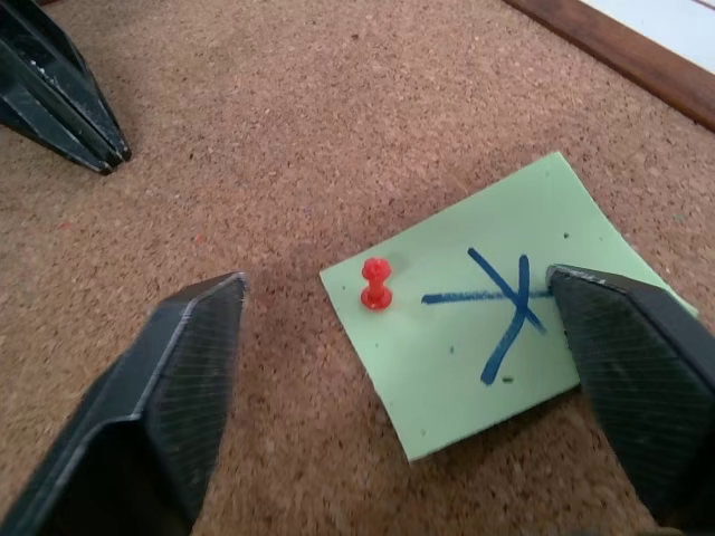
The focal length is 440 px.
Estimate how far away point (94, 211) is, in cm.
13.8
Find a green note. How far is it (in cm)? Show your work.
Pixel: (422, 352)
Opposite edges: (368, 370), (623, 239)
Size in the image = √((623 - 368)² + (370 - 239)²) = 287 px
Physical size ≈ 7.4 cm
Depth = focal length × physical size / size in the image = 440 × 7.4 / 287 = 11.3 cm
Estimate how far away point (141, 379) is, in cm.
6.1
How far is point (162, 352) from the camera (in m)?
0.066
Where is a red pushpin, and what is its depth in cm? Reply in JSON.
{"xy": [375, 296], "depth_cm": 11.0}
